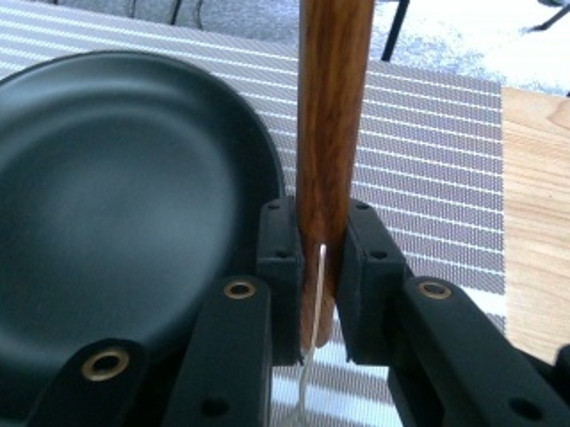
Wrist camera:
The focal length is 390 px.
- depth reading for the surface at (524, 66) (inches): 40.7
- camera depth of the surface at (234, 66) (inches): 10.8
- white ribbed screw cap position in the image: not visible
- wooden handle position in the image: (333, 114)
